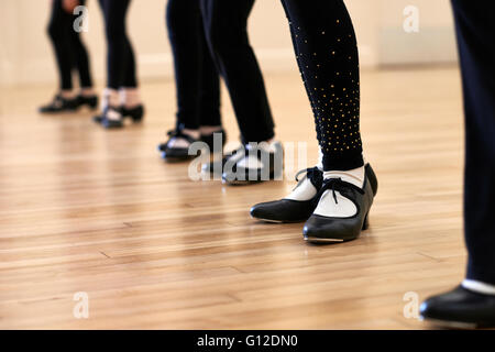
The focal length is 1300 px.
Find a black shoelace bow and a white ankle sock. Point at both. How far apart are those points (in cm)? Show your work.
Black shoelace bow: pixel (338, 187), depth ≈ 239.4 cm
White ankle sock: pixel (341, 200), depth ≈ 238.3 cm
Difference in the image plane ≈ 2.5 cm
Depth difference = 239.4 − 238.3 = 1.1 cm
Straight-line distance = √(difference in the image plane² + depth difference²) = √(2.5² + 1.1²) = 2.7 cm
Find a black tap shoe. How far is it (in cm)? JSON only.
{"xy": [345, 223], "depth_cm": 235.6}
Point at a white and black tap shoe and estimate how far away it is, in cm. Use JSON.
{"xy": [254, 164], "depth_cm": 302.1}
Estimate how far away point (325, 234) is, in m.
2.332
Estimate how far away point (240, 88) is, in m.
2.934
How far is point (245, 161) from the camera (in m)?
3.029
